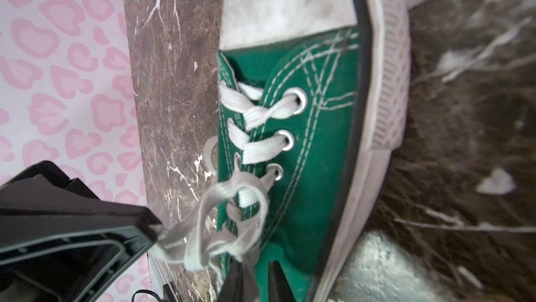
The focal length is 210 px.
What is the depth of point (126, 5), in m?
0.440
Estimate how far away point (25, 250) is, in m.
0.084
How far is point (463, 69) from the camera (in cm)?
6.8
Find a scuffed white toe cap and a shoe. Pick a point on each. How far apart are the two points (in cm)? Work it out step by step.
Scuffed white toe cap: pixel (281, 4), depth ≈ 7.3 cm
Shoe: pixel (314, 55), depth ≈ 7.0 cm
Gap across the image ≈ 2.1 cm
Depth gap = 7.3 − 7.0 = 0.3 cm
Total distance = √(gap across the image² + depth gap²) = √(2.1² + 0.3²) = 2.1 cm
